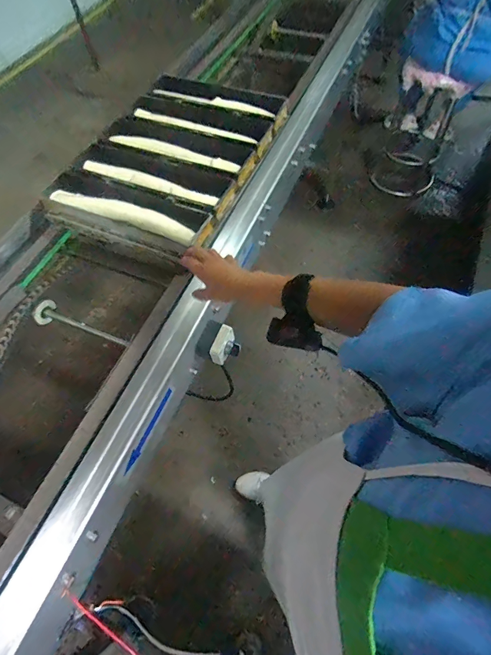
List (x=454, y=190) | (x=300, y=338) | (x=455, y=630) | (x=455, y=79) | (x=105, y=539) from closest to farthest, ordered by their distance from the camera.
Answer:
1. (x=455, y=630)
2. (x=300, y=338)
3. (x=105, y=539)
4. (x=455, y=79)
5. (x=454, y=190)

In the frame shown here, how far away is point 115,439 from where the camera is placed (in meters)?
0.644

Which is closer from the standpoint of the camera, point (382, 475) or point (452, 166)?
point (382, 475)

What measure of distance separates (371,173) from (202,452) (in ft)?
6.323

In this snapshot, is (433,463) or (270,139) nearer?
(433,463)

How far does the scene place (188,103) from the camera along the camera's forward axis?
92.2cm

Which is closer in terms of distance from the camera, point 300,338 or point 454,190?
point 300,338

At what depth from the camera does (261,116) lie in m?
0.866

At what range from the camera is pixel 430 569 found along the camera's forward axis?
17.8cm

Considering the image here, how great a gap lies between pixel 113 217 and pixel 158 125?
338 mm

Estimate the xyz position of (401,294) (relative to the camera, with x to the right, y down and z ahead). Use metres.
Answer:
(0.174, -0.037, 0.386)

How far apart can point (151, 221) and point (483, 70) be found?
5.029ft

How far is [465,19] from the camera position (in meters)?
1.229

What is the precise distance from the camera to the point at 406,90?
1623 mm

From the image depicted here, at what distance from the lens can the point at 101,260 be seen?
806 mm

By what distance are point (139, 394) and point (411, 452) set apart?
0.559 m

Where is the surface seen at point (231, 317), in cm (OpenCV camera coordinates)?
(-2.8, -2.1, 71.0)

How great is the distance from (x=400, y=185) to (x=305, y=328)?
6.880 feet

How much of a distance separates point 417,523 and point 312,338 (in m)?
0.280

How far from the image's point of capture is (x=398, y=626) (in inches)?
7.20

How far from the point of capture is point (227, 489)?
131.2cm

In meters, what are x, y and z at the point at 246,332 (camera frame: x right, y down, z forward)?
(0.002, 0.010, 0.717)

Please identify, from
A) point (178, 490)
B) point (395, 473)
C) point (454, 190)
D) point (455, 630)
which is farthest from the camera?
point (454, 190)
